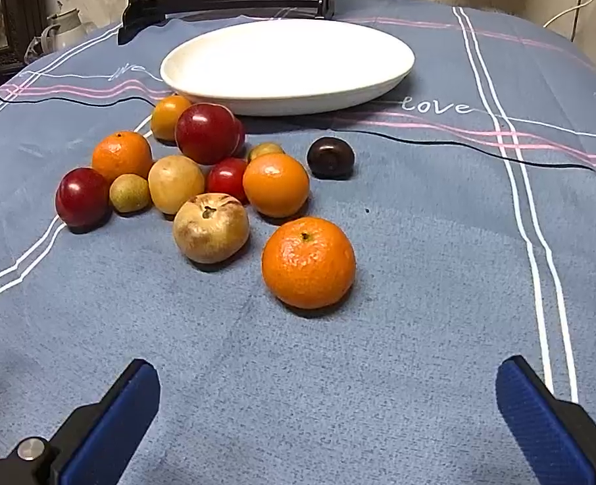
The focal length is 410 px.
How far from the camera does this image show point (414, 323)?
0.598 feet

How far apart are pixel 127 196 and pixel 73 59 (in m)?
0.451

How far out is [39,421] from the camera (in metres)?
0.145

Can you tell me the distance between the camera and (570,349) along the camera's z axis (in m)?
0.159

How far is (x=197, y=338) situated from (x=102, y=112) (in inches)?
11.91

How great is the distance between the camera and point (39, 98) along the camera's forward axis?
0.424 m

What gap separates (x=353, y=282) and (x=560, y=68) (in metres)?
0.461

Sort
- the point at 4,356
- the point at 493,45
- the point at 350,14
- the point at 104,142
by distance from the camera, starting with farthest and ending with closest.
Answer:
the point at 350,14 → the point at 493,45 → the point at 104,142 → the point at 4,356

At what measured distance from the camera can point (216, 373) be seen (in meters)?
0.168

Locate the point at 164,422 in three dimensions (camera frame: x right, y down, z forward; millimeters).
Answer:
(-57, 74, 150)

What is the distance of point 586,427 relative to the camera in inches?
2.46

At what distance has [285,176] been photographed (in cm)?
22.5

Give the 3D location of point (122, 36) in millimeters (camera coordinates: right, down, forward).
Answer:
(-303, -346, 577)

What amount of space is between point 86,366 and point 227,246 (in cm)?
9.5

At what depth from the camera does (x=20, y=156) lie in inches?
12.74

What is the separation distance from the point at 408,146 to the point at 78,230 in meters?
0.243

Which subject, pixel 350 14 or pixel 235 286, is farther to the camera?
pixel 350 14

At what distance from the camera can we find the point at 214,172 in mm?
246

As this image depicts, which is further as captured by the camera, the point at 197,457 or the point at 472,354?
the point at 472,354

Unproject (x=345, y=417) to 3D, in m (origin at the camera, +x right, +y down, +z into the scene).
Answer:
(0.018, 0.070, 0.151)

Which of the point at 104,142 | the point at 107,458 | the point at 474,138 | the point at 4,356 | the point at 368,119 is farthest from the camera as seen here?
the point at 368,119

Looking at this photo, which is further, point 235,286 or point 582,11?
point 582,11

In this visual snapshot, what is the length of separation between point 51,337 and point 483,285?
0.751 feet
